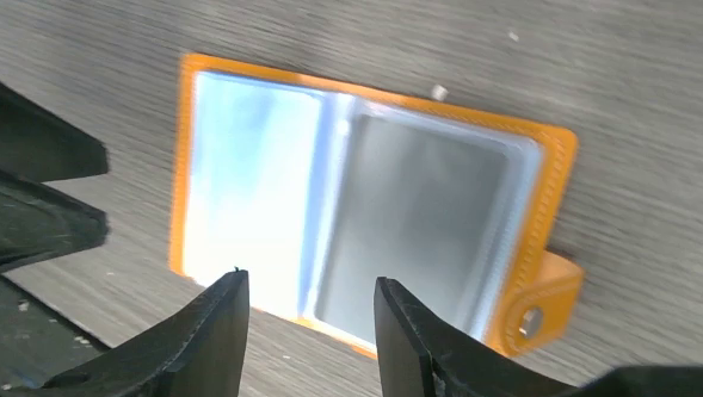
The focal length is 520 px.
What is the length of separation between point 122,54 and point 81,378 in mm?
206

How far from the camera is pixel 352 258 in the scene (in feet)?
0.652

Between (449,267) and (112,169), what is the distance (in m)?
0.178

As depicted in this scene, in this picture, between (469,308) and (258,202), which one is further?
(258,202)

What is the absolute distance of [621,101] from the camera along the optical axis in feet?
0.533

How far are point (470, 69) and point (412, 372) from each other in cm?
11.9

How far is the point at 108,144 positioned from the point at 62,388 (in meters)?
0.217

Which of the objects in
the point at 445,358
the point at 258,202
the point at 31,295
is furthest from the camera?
the point at 31,295

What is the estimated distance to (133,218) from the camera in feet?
0.851

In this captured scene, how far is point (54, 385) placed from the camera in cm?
6.6

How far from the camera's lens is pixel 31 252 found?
0.545 ft

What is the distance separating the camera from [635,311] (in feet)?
0.561

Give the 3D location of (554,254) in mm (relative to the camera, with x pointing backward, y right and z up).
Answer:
(-178, 68, -19)

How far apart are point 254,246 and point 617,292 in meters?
0.137

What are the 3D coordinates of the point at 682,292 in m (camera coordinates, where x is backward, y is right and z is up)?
(-0.165, 0.102, -0.030)

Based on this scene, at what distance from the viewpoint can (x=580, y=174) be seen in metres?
0.171

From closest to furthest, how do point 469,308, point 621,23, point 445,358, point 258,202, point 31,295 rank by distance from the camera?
1. point 445,358
2. point 621,23
3. point 469,308
4. point 258,202
5. point 31,295

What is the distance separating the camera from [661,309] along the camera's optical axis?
168 millimetres

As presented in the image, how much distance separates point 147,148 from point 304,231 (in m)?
0.096

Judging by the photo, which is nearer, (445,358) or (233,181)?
(445,358)

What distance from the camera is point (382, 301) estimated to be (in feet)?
0.427

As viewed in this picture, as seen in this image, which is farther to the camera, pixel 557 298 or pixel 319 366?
pixel 319 366

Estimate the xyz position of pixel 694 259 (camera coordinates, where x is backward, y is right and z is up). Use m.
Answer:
(-0.162, 0.104, -0.019)
